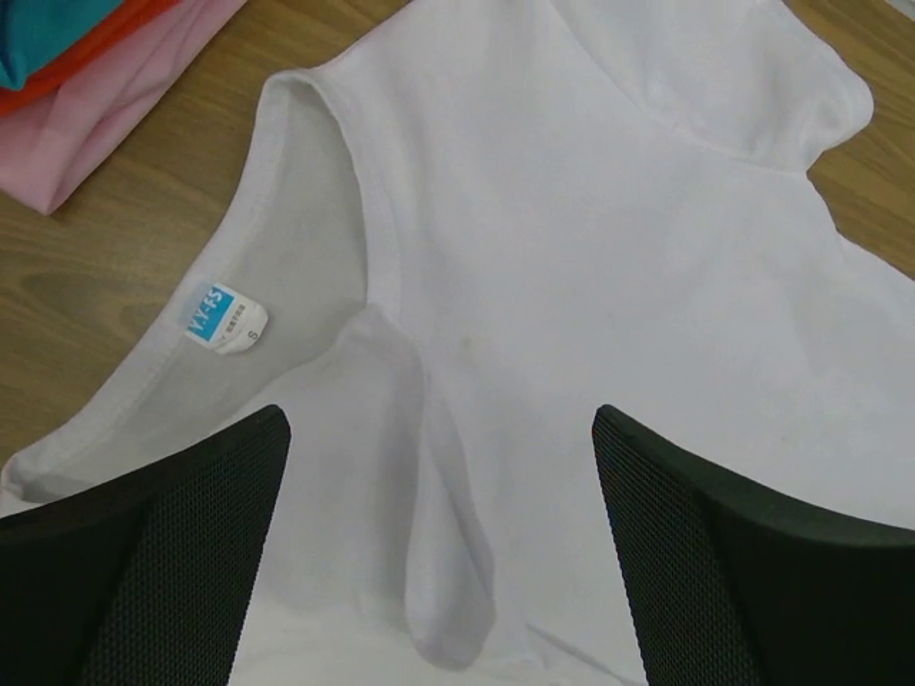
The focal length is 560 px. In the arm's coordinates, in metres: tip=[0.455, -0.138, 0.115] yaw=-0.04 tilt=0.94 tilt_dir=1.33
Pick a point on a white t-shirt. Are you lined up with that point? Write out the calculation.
White t-shirt: at (522, 215)
Where the gripper would land if lowered straight down: (389, 401)
Gap right in the picture ≈ 0.061 m
Gap up in the picture ≈ 0.084 m
Picture right, in the arm's axes = (cos(yaw), sin(yaw)) = (cos(-0.04), sin(-0.04)) = (0.999, -0.040)
Picture up, in the arm's axes = (-sin(yaw), cos(yaw)) = (0.040, 0.999)
Move = gap right × picture right + gap up × picture up = 0.061 × (0.999, -0.040) + 0.084 × (0.040, 0.999) = (0.064, 0.081) m
Target = tip + move = (0.455, -0.138) + (0.064, 0.081) = (0.519, -0.057) m
Length of the move = √(0.064² + 0.081²) = 0.103 m
Lined up (within 0.02 m)? 0.103 ≥ 0.02, so no
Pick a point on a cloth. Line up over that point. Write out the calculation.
Cloth: at (55, 139)
Where the gripper would land if lowered straight down: (389, 401)
Gap right in the picture ≈ -0.122 m
Gap up in the picture ≈ 0.096 m
Picture right, in the arm's axes = (cos(yaw), sin(yaw)) = (cos(-0.04), sin(-0.04)) = (0.999, -0.040)
Picture up, in the arm's axes = (-sin(yaw), cos(yaw)) = (0.040, 0.999)
Move = gap right × picture right + gap up × picture up = -0.122 × (0.999, -0.040) + 0.096 × (0.040, 0.999) = (-0.118, 0.101) m
Target = tip + move = (0.455, -0.138) + (-0.118, 0.101) = (0.337, -0.037) m
Length of the move = √((-0.118)² + 0.101²) = 0.155 m
Already lined up (within 0.02 m)? 0.155 ≥ 0.02, so no
